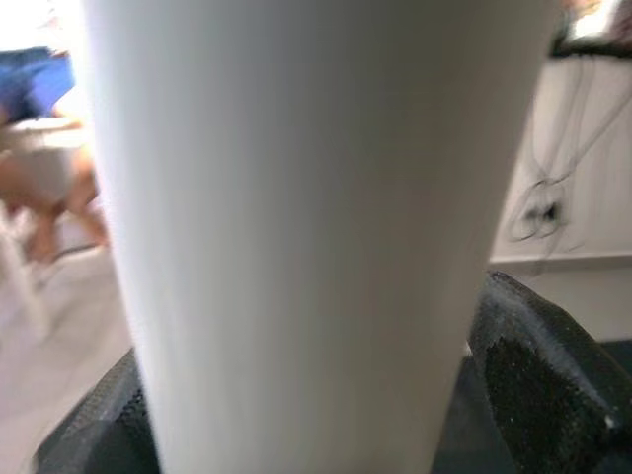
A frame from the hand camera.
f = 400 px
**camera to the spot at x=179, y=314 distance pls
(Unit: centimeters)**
Close to 4.7 centimeters.

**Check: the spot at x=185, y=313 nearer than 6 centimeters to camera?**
Yes

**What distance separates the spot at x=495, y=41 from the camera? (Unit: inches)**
I'd say 1.4 inches.

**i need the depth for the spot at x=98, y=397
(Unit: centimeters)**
I'd say 6.1 centimeters.

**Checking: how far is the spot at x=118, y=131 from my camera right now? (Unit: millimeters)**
Roughly 41 millimeters from the viewpoint.

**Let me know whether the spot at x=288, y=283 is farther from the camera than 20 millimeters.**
Yes

